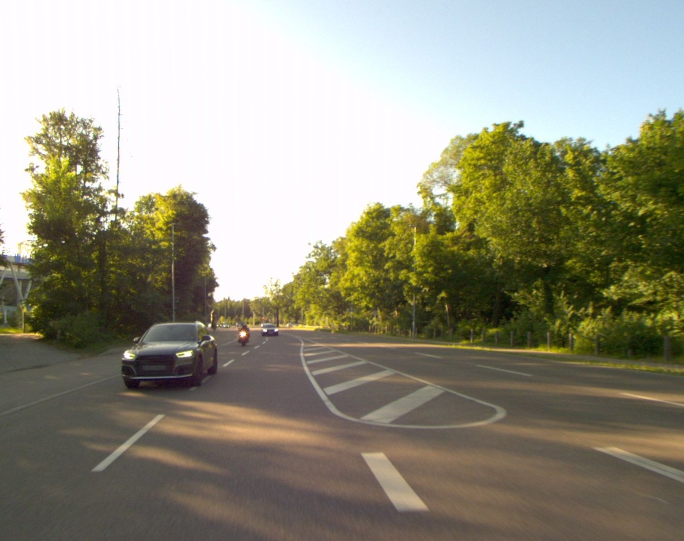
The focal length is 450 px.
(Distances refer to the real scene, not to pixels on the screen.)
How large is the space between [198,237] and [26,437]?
41317 millimetres

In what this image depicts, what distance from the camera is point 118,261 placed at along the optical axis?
31.2 metres

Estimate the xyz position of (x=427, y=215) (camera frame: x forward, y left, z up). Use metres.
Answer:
(51.60, -8.55, 5.54)

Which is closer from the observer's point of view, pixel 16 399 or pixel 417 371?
pixel 16 399

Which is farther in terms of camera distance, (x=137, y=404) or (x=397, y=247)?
(x=397, y=247)

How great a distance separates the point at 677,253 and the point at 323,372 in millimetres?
15343

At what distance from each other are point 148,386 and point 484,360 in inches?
474

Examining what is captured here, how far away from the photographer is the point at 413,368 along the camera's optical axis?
1511 cm

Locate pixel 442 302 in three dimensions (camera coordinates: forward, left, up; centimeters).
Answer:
(4772, -961, -344)

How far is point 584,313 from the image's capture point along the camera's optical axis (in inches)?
956

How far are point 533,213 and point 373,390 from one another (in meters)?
19.5

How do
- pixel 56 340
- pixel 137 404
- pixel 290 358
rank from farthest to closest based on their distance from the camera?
1. pixel 56 340
2. pixel 290 358
3. pixel 137 404

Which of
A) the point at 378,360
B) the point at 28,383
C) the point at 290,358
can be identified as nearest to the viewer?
the point at 28,383

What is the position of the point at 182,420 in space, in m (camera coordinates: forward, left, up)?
(7.39, 2.82, -2.61)

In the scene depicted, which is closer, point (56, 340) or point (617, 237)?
point (617, 237)

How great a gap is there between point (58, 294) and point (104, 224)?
5739mm

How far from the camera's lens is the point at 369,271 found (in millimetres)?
58213

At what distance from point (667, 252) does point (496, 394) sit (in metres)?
14.6

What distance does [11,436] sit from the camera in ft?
20.2

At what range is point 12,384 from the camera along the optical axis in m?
12.0

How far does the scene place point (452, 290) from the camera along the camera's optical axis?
4149 cm

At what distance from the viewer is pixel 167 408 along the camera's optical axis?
27.9 feet

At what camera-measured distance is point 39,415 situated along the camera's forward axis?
7816 millimetres
